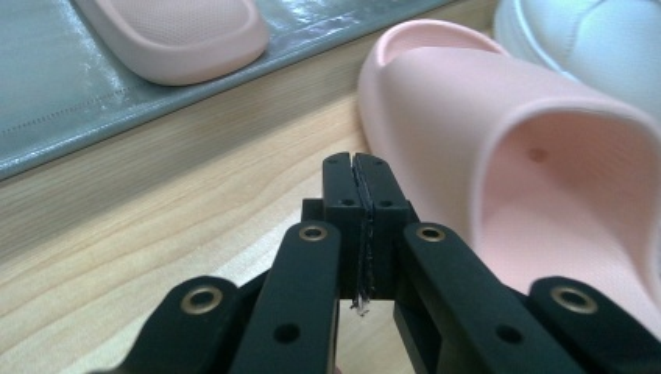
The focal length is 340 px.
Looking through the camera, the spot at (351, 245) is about 83 millimeters away.
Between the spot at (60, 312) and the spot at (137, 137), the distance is 92 millimeters.
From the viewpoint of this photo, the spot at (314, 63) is 232 millimeters away.
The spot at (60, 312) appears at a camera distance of 137 millimeters.
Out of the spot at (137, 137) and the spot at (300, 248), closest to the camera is the spot at (300, 248).
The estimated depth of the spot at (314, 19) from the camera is 256 millimeters.
